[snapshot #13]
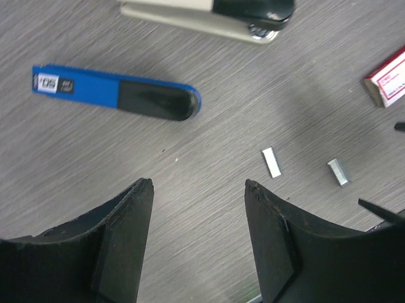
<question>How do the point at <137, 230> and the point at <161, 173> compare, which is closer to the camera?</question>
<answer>point at <137, 230></answer>
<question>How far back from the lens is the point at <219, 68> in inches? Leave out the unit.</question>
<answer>9.9</answer>
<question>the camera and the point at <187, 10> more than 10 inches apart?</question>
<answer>no</answer>
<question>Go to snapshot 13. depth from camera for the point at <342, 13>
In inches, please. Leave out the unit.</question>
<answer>9.8</answer>
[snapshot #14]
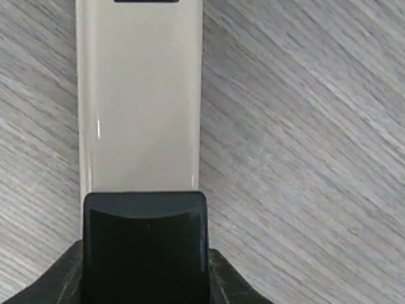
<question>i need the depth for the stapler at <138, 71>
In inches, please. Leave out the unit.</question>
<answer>4.4</answer>
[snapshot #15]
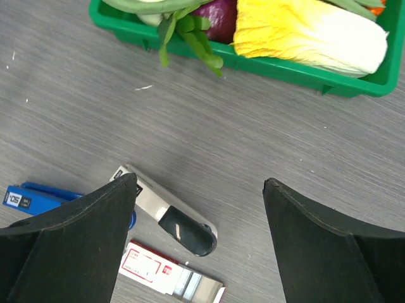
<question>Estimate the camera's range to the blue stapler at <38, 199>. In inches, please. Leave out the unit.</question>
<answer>10.9</answer>
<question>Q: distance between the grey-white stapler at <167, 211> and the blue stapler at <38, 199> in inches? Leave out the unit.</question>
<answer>5.8</answer>
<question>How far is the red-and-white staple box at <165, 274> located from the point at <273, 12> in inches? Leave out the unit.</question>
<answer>12.7</answer>
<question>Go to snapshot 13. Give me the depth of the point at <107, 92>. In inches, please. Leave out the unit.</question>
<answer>8.0</answer>
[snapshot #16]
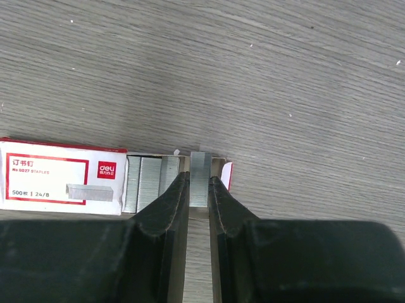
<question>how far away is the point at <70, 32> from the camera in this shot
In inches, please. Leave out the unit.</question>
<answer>5.5</answer>
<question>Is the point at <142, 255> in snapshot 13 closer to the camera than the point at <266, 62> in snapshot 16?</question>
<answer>yes</answer>
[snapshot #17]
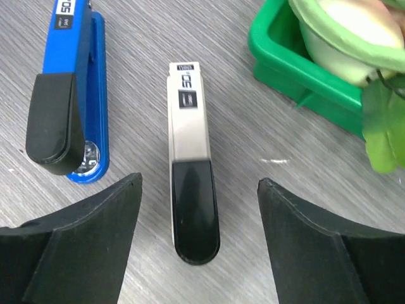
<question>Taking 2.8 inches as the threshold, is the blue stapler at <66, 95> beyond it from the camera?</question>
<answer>yes</answer>
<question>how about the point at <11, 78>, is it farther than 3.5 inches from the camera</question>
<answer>yes</answer>
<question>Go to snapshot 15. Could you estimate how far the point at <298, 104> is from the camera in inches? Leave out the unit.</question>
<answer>13.6</answer>
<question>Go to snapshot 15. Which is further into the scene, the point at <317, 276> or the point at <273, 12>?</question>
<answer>point at <273, 12></answer>
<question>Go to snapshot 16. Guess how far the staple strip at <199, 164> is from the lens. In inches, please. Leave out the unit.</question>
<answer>5.9</answer>
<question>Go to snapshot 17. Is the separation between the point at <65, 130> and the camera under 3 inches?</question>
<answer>no</answer>
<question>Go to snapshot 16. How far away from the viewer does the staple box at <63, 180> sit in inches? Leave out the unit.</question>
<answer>5.5</answer>
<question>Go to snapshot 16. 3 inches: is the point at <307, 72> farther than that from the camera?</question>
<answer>yes</answer>
